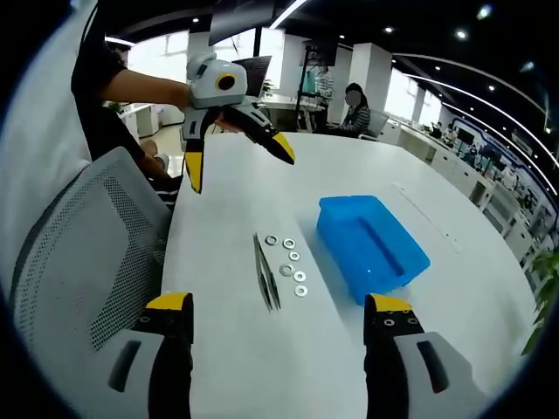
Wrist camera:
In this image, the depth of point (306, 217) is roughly 32.3 cm.
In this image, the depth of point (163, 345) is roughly 5.2 cm.
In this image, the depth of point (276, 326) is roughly 17.3 cm.
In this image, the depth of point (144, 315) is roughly 6.7 cm.
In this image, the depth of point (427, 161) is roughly 237.2 cm.
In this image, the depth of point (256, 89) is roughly 71.0 cm.
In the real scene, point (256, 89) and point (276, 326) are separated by 88.6 cm, point to point.
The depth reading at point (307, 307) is 19.5 cm.
